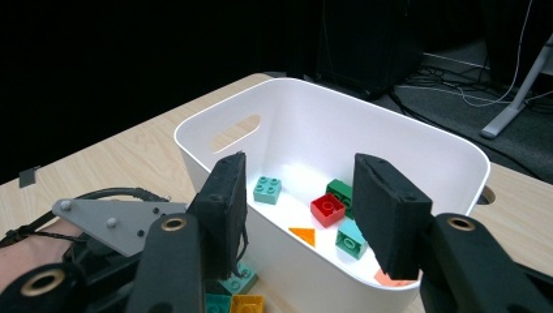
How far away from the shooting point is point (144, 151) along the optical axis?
50.6 cm

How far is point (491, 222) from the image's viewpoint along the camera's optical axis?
360 millimetres

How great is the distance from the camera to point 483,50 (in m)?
2.029

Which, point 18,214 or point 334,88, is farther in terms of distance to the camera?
point 334,88

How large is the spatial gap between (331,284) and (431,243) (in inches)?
5.34

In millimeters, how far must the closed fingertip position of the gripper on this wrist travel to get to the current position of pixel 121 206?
138

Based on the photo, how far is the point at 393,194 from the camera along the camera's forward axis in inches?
2.90

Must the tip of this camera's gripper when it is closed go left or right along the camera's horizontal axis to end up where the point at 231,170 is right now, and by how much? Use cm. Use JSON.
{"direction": "left", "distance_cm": 2.3}

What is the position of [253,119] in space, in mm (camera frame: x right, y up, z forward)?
(-45, 74, 573)

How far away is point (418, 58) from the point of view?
2.047 metres

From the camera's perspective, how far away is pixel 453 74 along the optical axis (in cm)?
206.7

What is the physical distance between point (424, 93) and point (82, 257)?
82.35 inches

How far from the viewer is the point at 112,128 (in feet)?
3.042

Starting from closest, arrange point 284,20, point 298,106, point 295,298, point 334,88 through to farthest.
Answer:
point 295,298, point 298,106, point 284,20, point 334,88

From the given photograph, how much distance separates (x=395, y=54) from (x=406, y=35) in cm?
13.4

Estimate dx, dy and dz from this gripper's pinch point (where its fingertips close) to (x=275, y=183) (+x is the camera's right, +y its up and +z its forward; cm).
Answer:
(-0.9, -3.1, 28.0)

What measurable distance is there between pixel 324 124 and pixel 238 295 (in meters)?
0.223

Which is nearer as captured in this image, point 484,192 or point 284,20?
point 484,192

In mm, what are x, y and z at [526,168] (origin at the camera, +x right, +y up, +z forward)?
(1163, -60, 1305)

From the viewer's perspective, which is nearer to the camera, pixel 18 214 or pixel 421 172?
pixel 421 172

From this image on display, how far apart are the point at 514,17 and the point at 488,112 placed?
0.618 metres

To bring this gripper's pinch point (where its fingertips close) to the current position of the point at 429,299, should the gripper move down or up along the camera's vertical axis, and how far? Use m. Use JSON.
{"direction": "down", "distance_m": 0.027}

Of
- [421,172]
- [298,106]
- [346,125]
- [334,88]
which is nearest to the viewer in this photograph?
[421,172]

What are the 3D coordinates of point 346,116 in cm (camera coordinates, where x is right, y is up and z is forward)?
(8.4, 4.7, 33.8)

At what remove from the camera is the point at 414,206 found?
0.070 m

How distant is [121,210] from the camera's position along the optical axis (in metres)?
0.187

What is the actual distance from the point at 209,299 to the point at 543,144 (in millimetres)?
1858
